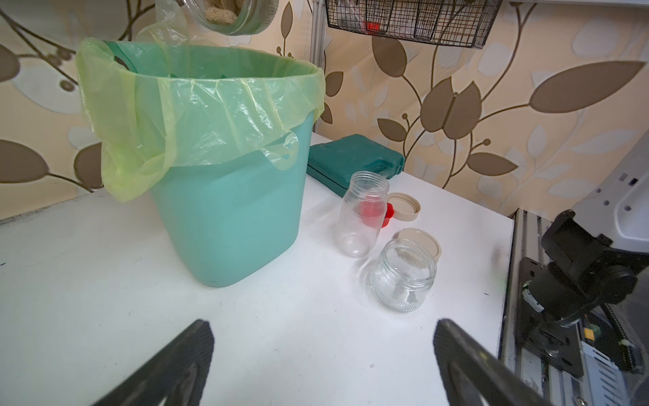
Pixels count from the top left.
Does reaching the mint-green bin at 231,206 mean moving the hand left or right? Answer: Left!
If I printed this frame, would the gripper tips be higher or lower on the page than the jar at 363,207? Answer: In the frame, the gripper tips appear lower than the jar at 363,207.
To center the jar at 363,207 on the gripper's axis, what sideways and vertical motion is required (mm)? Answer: The alignment correction needed for the jar at 363,207 in the tool frame is 61 mm right and 76 mm down.
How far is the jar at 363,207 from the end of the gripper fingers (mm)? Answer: roughly 262 mm
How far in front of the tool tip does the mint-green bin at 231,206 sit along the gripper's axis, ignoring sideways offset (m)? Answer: Close to 0.158 m.
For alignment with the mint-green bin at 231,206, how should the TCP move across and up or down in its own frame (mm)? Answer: It's 102 mm left and 28 mm down in the gripper's frame.
